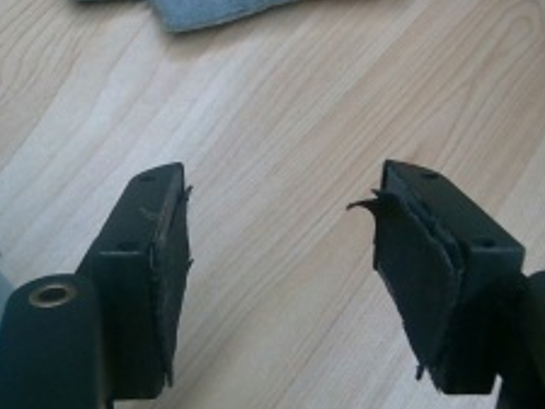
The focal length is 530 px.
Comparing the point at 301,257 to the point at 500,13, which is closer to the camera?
the point at 301,257

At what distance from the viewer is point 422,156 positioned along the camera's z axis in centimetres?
21.7

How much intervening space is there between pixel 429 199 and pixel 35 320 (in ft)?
0.22

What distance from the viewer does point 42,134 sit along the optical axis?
0.20 meters

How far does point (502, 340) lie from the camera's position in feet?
0.27

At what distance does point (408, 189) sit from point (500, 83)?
170 millimetres

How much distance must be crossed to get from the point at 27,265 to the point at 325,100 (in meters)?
0.13

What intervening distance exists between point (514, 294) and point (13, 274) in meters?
0.16

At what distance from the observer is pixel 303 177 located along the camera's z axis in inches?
8.07

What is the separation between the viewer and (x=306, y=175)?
0.20 meters

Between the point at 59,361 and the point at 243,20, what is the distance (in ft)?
0.67

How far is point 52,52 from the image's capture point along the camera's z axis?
0.21 metres

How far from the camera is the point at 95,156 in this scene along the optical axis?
0.20 meters

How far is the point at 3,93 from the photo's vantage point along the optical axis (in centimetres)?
20.3

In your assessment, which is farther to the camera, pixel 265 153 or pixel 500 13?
pixel 500 13

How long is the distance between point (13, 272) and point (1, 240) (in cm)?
1.3

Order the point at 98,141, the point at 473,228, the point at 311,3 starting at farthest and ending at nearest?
the point at 311,3 → the point at 98,141 → the point at 473,228

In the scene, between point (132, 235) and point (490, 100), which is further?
point (490, 100)

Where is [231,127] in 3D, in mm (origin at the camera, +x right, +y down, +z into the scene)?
(-17, -31, 211)

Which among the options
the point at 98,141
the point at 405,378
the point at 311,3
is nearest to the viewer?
the point at 405,378

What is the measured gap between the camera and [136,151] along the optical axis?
200mm

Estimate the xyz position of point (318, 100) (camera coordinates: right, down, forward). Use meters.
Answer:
(0.019, -0.044, 0.222)

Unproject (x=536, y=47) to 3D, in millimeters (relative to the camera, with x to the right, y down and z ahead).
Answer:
(124, -74, 253)
